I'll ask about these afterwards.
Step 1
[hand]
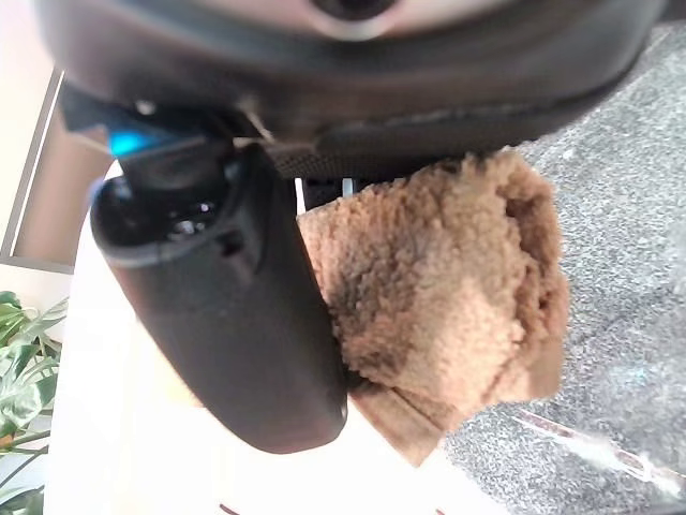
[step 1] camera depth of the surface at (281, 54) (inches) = 1.6
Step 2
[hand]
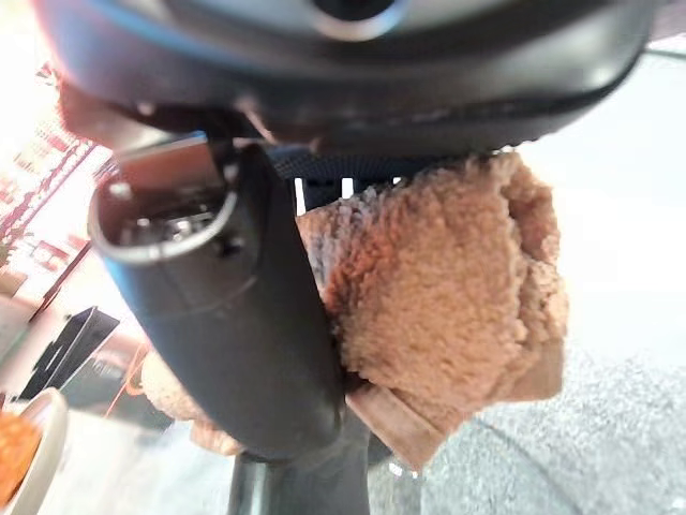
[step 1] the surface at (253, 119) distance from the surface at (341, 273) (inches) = 1.5
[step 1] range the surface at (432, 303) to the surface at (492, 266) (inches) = 0.5
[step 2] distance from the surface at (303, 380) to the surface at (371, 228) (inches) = 1.4
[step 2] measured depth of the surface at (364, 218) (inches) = 2.8
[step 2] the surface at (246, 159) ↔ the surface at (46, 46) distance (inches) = 1.1
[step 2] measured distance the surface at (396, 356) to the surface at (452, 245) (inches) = 1.1
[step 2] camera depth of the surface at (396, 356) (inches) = 2.8
